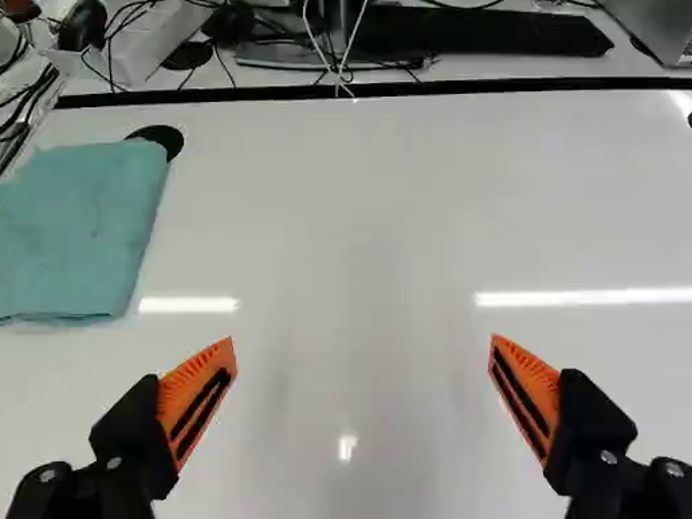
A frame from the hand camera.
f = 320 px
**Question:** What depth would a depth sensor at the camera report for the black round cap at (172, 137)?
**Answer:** 46.4 centimeters

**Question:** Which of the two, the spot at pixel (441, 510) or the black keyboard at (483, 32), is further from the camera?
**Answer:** the black keyboard at (483, 32)

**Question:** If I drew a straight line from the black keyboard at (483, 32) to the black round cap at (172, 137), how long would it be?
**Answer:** 53.0 centimeters

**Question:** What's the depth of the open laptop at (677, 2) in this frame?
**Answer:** 46.4 centimeters

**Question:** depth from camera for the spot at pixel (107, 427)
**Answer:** 11.0 centimeters

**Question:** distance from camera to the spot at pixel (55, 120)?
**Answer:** 49.0 centimeters

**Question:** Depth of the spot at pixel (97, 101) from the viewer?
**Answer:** 51.9 centimeters

